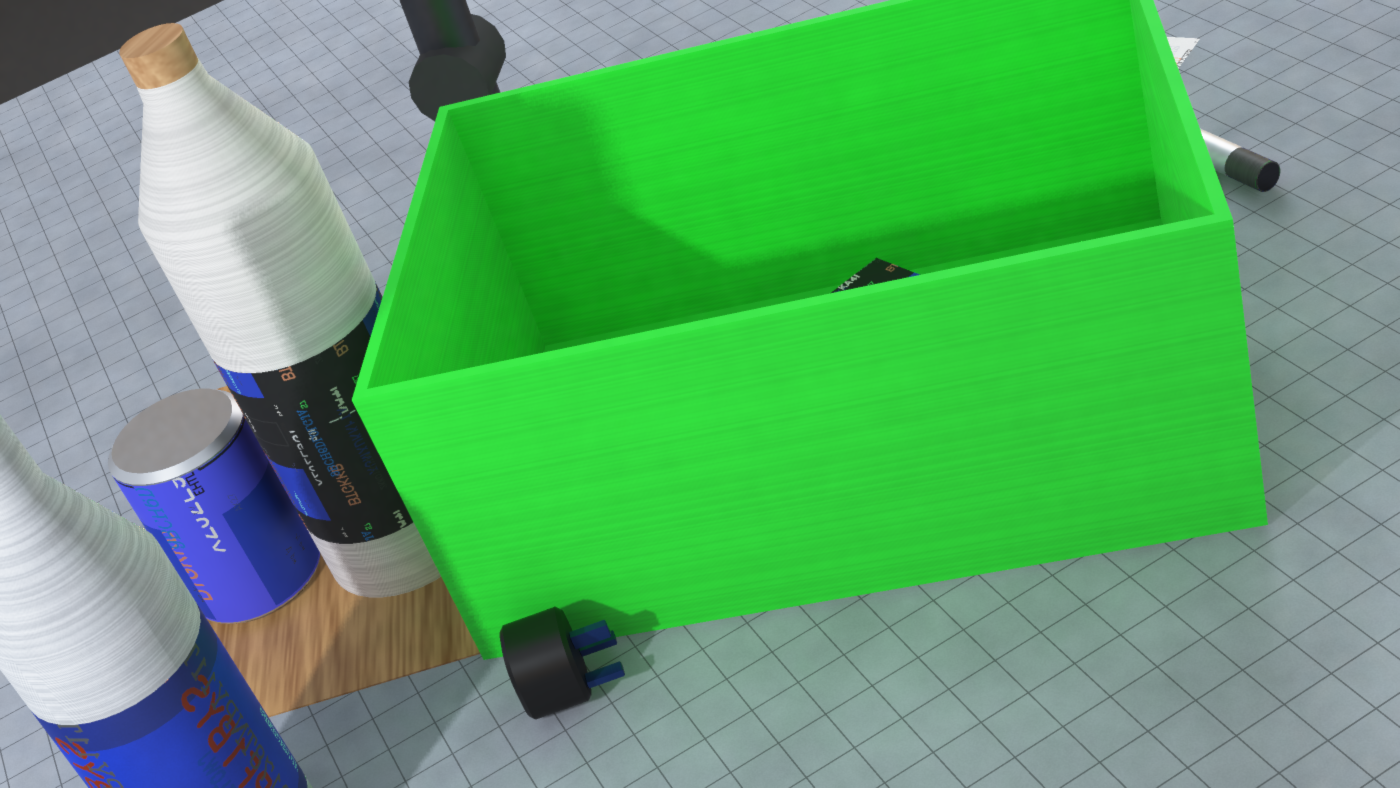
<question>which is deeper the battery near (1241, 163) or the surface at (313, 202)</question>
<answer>For the battery near (1241, 163) versus the surface at (313, 202), the deeper object is the battery near (1241, 163).</answer>
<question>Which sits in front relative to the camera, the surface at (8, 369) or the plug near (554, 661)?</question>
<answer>Measured from the camera, the closer of the surface at (8, 369) and the plug near (554, 661) is the plug near (554, 661).</answer>
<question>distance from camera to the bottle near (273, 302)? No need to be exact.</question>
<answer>From where the picture was taken, the bottle near (273, 302) is about 83 cm away.</answer>
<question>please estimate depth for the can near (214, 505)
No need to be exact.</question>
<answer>The depth of the can near (214, 505) is 91 cm.</answer>
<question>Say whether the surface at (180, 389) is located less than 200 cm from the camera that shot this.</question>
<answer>yes</answer>
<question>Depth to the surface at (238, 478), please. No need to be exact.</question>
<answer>The surface at (238, 478) lies at roughly 92 cm from the camera.</answer>
